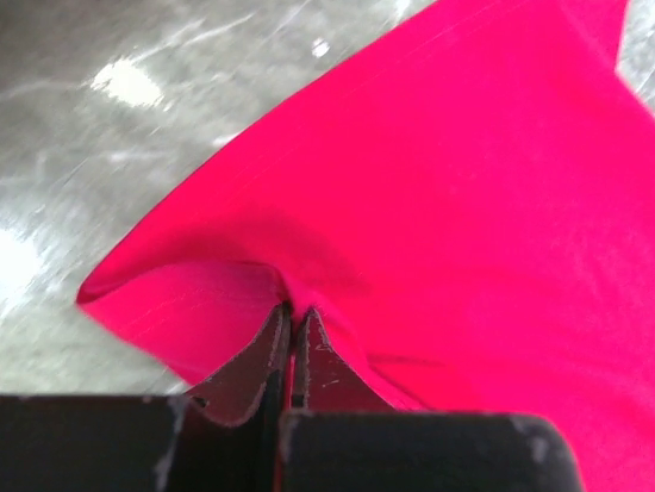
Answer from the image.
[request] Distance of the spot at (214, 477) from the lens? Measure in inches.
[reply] Estimated at 1.9 in.
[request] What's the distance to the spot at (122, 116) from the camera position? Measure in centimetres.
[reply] Roughly 19.2 cm from the viewpoint.
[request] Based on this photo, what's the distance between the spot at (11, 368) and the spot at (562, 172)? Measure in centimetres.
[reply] approx 31.0 cm
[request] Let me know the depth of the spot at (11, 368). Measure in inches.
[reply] Depth: 7.7 in.
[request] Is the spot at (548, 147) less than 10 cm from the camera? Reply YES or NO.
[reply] NO
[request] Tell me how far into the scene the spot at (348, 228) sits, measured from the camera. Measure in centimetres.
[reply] That's 24.3 cm.
